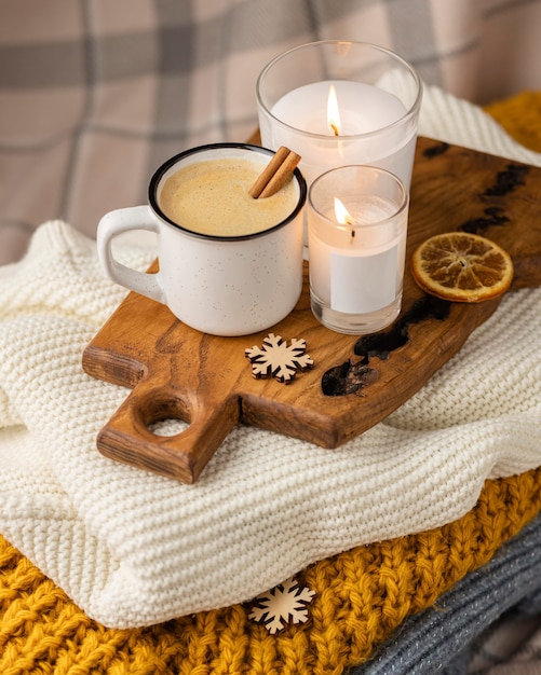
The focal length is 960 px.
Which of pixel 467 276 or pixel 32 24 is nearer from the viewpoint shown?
pixel 467 276

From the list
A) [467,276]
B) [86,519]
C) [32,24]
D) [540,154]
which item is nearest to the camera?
[86,519]

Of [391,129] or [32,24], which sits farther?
[32,24]

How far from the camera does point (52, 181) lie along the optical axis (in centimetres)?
144

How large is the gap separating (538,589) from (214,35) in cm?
96

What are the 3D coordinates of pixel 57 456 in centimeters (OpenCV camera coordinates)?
(-16, 9, 72)

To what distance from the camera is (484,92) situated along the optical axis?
1.43 m

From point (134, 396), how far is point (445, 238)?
31 cm

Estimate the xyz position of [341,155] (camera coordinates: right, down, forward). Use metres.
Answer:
(0.06, -0.15, 0.78)

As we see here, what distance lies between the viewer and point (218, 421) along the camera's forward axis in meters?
0.71

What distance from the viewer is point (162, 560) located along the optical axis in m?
0.66

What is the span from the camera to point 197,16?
1.47 m

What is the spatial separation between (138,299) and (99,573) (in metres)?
0.23

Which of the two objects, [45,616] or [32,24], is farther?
[32,24]

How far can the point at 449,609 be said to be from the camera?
794mm

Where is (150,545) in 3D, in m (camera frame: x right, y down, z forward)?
(-0.08, 0.14, 0.66)

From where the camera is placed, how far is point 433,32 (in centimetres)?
129

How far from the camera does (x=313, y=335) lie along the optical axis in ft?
2.53

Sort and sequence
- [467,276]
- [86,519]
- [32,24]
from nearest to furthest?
[86,519]
[467,276]
[32,24]

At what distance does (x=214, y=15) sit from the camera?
1.47 m

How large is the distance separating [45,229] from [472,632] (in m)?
0.54

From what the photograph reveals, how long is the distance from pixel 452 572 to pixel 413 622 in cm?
6

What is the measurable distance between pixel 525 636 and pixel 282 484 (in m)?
0.45
